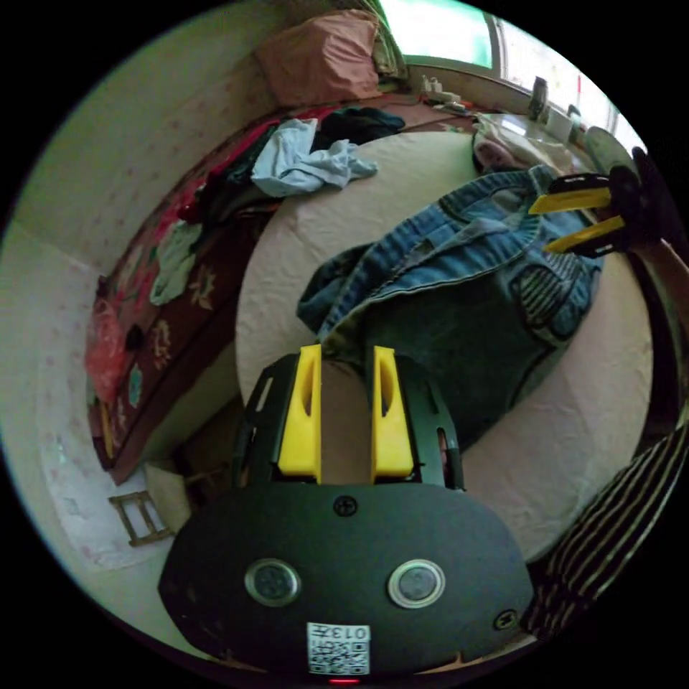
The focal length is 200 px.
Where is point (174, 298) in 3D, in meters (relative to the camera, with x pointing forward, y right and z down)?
(0.512, -0.572, -0.172)

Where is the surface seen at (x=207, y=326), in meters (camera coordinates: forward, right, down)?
(0.484, -0.388, -0.067)

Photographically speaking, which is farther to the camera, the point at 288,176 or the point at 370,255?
the point at 288,176

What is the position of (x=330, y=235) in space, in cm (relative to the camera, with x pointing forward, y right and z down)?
(33.0, -2.9, -20.8)

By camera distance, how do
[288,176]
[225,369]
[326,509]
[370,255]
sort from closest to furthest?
[326,509]
[370,255]
[288,176]
[225,369]

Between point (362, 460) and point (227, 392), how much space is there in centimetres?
89.9

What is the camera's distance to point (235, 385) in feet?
2.950

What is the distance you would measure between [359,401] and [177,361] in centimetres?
59.4

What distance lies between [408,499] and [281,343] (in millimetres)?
297

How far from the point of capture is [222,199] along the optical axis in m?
0.365

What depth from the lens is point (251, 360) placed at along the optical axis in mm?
320

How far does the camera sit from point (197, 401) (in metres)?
0.749

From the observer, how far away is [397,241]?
0.224 metres

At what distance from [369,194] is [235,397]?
113.5cm

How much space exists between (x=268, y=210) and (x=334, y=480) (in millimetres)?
611

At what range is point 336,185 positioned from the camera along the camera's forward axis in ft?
1.124

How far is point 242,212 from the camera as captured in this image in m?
0.450

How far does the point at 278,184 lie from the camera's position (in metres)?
0.304

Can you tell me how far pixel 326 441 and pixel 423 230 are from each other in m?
0.322

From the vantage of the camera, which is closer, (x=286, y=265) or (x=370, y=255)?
(x=370, y=255)

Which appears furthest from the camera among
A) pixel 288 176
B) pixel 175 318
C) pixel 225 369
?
pixel 225 369

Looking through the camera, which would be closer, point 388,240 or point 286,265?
point 388,240

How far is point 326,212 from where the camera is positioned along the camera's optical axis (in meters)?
0.345
